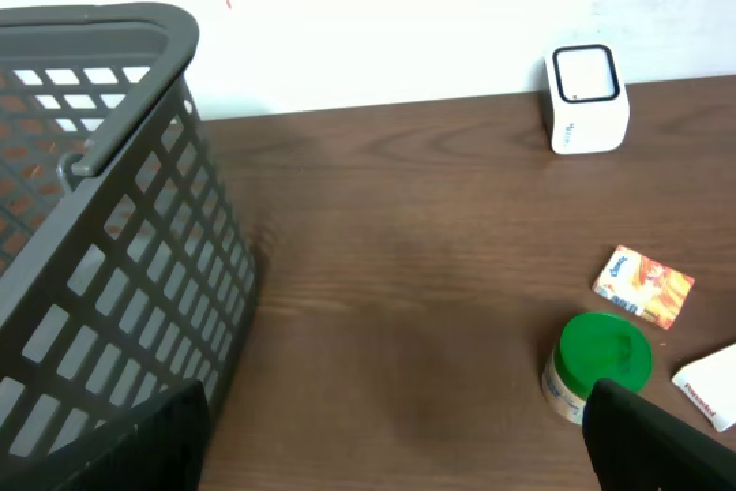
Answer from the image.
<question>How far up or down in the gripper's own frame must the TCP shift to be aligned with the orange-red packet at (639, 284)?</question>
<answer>down by 14.1 cm</answer>
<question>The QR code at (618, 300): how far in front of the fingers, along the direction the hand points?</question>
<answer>28.9 cm</answer>
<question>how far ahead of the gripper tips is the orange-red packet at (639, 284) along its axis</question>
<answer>28.3 cm</answer>
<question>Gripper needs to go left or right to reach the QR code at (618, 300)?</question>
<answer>right</answer>
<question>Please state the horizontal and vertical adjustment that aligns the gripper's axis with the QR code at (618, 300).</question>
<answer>right by 21.7 cm, down by 16.3 cm</answer>
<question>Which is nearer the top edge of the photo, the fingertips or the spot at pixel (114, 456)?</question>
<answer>the fingertips</answer>
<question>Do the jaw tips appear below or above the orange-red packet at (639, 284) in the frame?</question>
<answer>below</answer>
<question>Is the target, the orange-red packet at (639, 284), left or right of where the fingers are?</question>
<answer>right</answer>
